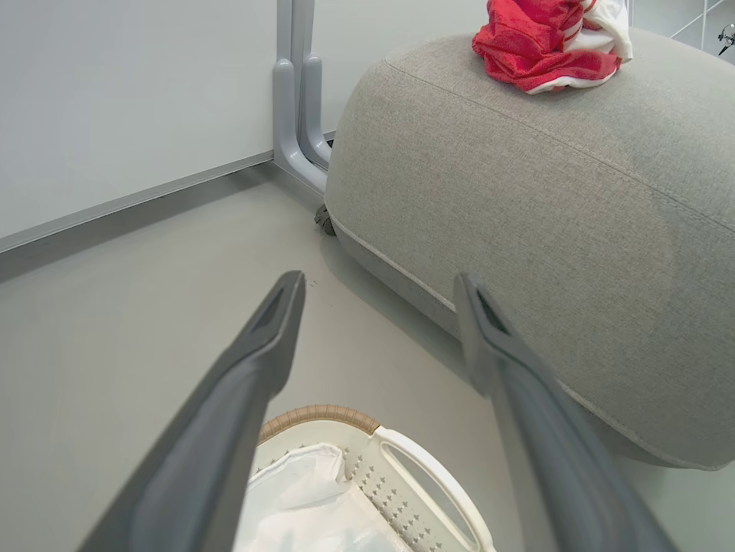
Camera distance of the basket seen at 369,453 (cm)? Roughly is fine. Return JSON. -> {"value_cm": 31}
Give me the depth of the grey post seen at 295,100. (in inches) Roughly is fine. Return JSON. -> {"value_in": 27}
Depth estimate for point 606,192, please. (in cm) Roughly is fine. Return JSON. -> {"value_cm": 31}
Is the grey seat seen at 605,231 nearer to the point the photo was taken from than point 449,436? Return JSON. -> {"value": true}
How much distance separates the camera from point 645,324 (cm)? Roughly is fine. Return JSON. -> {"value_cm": 32}
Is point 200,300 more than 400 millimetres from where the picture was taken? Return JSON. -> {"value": true}
